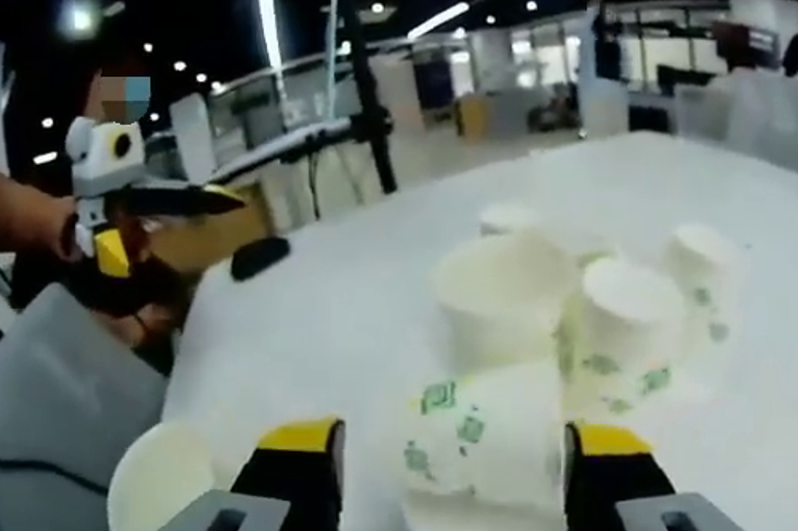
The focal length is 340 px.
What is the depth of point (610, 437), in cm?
8.9
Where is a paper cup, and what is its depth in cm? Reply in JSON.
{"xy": [502, 287], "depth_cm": 15.8}
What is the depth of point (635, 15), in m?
3.711
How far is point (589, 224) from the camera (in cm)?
37.6
